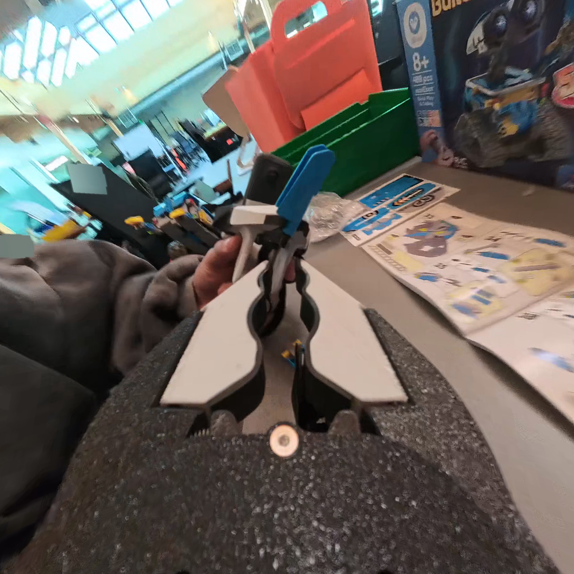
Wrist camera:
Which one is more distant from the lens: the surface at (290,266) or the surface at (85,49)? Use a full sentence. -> Of the surface at (290,266) and the surface at (85,49), the camera is farther from the surface at (85,49).
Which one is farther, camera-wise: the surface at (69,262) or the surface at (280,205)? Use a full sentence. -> Ranking the surface at (69,262) and the surface at (280,205) by depth, the farther comes out as the surface at (69,262).
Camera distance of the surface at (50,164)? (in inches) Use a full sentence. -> Seen from the camera, the surface at (50,164) lies at a depth of 190.9 in.
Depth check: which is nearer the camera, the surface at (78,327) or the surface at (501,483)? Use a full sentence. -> Between the surface at (78,327) and the surface at (501,483), the one more in the foreground is the surface at (501,483).
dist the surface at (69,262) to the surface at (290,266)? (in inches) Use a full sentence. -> The distance from the surface at (69,262) to the surface at (290,266) is 14.8 in.
